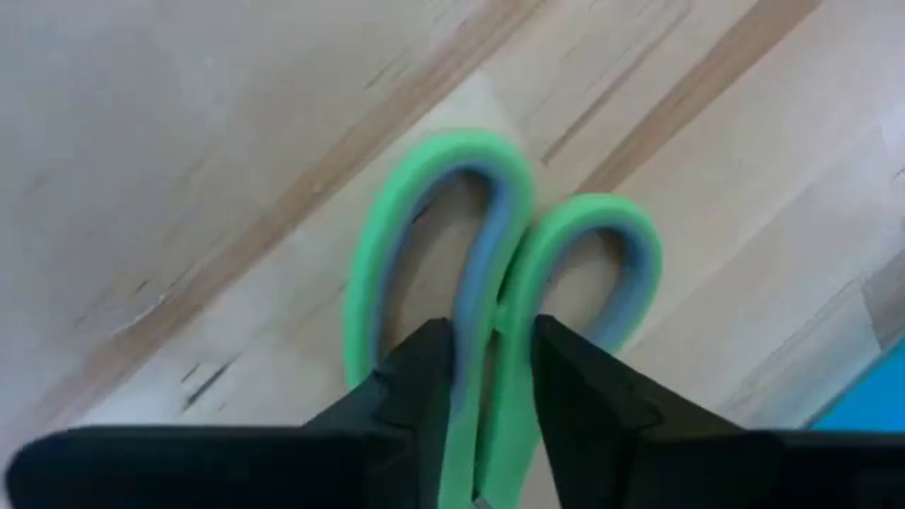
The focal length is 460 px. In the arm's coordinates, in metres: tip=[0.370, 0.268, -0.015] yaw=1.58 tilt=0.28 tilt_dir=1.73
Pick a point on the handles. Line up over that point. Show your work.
Handles: at (487, 306)
Going straight down, the gripper lands at: (498, 338)
Gap right in the image ~ -0.007 m
Gap up in the image ~ 0.014 m
Image right, in the arm's axes = (cos(yaw), sin(yaw)) = (cos(1.58), sin(1.58)) = (-0.009, 1.000)
Image up, in the arm's axes = (-sin(yaw), cos(yaw)) = (-1.000, -0.009)
Move = gap right * image right + gap up * image up = -0.007 * (-0.009, 1.000) + 0.014 * (-1.000, -0.009) = (-0.014, -0.007) m
Target = tip + move = (0.370, 0.268) + (-0.014, -0.007) = (0.356, 0.261) m
Distance to move = sqrt((-0.014)**2 + (-0.007)**2) = 0.016 m
Already lined up (within 0.02 m)? 0.016 < 0.02, so yes
